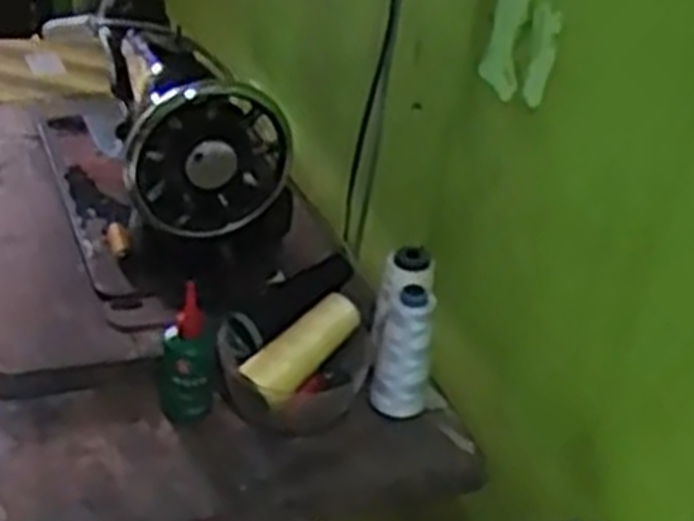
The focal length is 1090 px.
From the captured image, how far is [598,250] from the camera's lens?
799 millimetres

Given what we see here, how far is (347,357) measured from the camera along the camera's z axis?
90.6 centimetres

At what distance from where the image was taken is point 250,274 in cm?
100.5

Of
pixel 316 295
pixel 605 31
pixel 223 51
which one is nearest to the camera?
pixel 605 31

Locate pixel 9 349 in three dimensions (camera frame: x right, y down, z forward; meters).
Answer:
(-0.275, 0.072, 0.866)

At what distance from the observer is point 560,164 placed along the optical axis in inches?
32.56

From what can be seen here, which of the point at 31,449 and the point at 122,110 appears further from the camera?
the point at 122,110

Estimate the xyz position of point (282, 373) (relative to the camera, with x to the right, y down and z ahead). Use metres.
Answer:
(-0.051, 0.088, 0.850)

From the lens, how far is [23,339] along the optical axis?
2.867ft

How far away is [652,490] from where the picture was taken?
2.488ft

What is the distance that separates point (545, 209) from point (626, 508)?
0.227 m

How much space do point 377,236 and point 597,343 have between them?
0.305 meters

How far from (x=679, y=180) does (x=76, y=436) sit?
477 millimetres

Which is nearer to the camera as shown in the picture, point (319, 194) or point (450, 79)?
point (450, 79)

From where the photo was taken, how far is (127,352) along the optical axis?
90.3 cm

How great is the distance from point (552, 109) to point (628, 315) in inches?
6.50

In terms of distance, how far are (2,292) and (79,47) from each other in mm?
589

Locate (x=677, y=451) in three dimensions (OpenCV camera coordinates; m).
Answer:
(0.210, 0.123, 0.730)

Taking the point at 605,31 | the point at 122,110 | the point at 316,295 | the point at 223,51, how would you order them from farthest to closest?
1. the point at 223,51
2. the point at 122,110
3. the point at 316,295
4. the point at 605,31

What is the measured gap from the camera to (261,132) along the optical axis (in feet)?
2.974

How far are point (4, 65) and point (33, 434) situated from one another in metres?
0.669

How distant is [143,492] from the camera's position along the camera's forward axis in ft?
2.606

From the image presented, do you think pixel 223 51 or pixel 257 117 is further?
pixel 223 51
